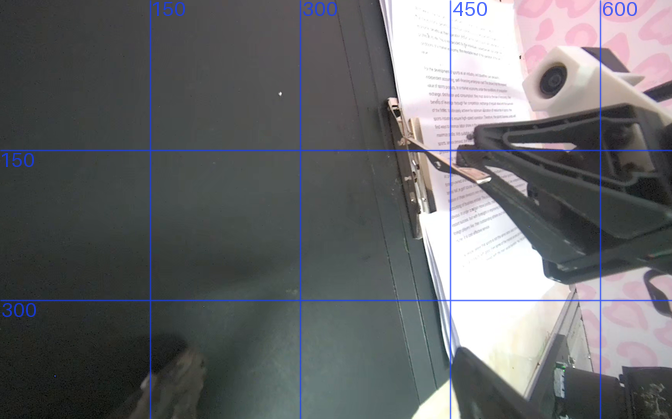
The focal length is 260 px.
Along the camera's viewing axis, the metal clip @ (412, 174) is 19.6cm out.
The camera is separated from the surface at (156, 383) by 7.2cm.
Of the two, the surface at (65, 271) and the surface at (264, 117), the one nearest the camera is the surface at (65, 271).
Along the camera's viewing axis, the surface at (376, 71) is 19.5cm out.
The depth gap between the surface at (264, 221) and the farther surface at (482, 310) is 13.7cm.
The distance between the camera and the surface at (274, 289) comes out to 11.8cm.
